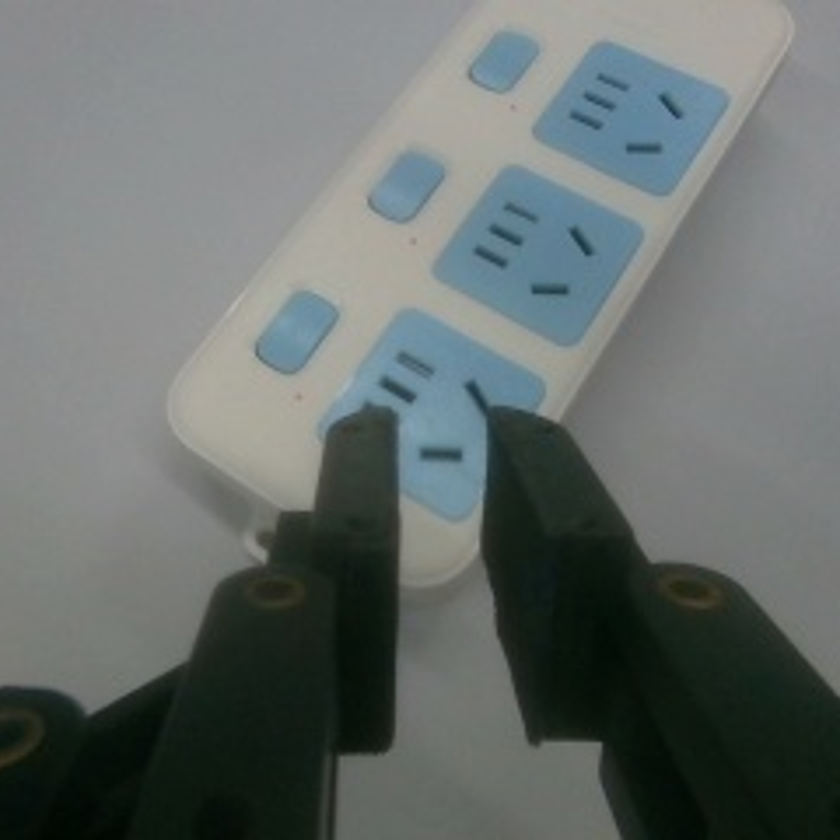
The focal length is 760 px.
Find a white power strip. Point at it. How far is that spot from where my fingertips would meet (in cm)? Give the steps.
Where the fingertips would meet: pixel (433, 464), depth ≈ 11.2 cm
White power strip: pixel (432, 306), depth ≈ 16.0 cm
Forward = object depth - fingertip depth = 16.0 - 11.2 = 4.8 cm
Right of the fingertips ≈ 0.4 cm
Down from the fingertips ≈ -3.0 cm
Straight-line distance = √(forward² + right² + down²) = √(4.8² + 0.4² + (-3.0)²) = 5.7 cm
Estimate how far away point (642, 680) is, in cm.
6.6
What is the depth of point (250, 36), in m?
0.226
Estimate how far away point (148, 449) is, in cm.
18.4
